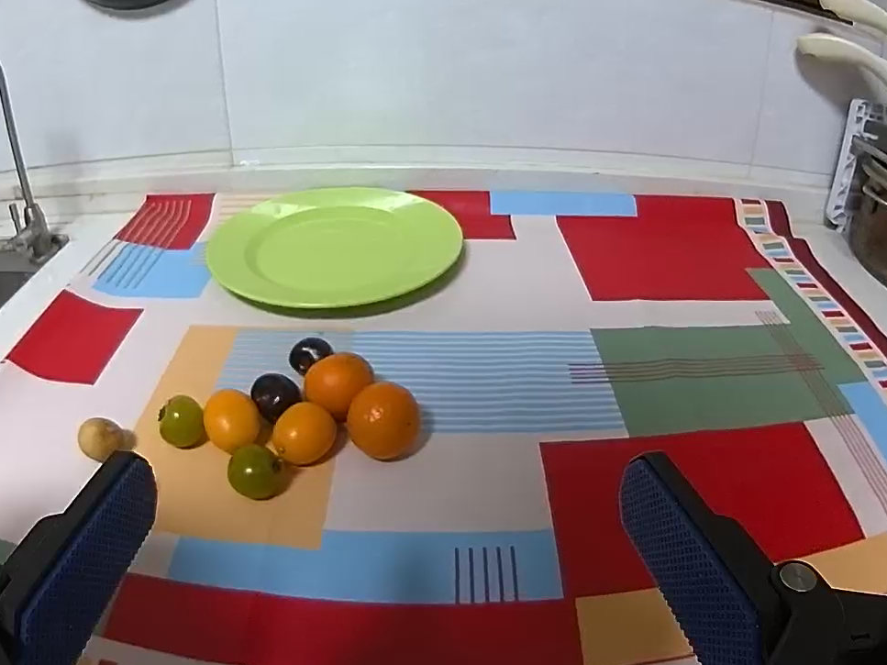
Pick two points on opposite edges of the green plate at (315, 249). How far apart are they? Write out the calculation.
True size ≈ 21.6 cm
Edges: (206, 255), (462, 241)
Size in the image = √((462 − 206)² + (255 − 241)²) = 256 px
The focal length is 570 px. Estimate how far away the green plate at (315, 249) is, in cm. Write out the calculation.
Depth = focal length × true size ÷ size in the image = 570 × 21.6 ÷ 256 = 48.1 cm
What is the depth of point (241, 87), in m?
0.543
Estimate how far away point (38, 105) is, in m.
0.557
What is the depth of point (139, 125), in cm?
56.8
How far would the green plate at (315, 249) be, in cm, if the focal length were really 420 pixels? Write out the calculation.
Depth = focal length × true size ÷ size in the image = 420 × 21.6 ÷ 256 = 35.4 cm
